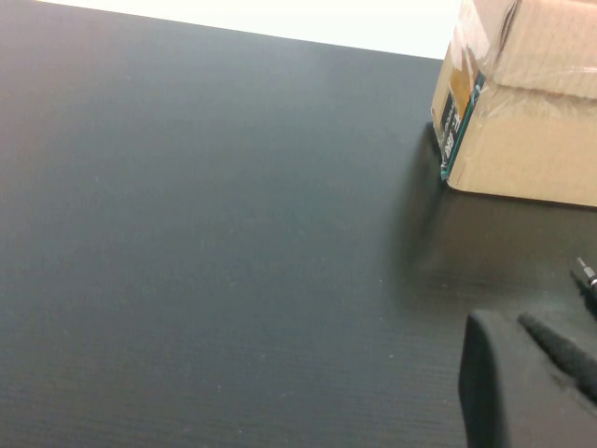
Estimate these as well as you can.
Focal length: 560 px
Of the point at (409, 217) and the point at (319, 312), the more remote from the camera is the point at (409, 217).
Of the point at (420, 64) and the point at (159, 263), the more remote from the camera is the point at (420, 64).
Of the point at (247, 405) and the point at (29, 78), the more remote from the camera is the point at (29, 78).
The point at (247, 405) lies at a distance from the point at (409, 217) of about 16.9 centimeters.
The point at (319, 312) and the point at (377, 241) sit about 7.0 centimeters from each other.
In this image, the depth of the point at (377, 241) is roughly 33.7 centimeters.
